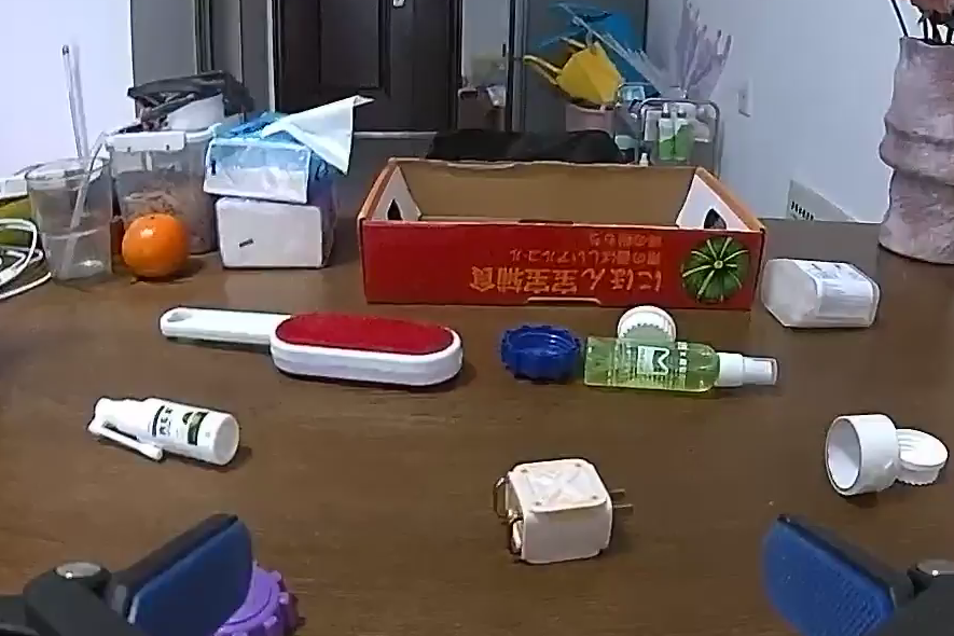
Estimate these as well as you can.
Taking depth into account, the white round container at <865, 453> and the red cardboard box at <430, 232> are 0.364 metres apart.
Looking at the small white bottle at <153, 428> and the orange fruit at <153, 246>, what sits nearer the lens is the small white bottle.
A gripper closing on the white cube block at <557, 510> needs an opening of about 0.048 metres.
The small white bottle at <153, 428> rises 0.028 metres from the table.
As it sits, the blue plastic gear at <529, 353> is 0.020 metres tall.
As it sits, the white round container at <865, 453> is 0.046 metres tall.
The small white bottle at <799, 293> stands 0.043 metres high.
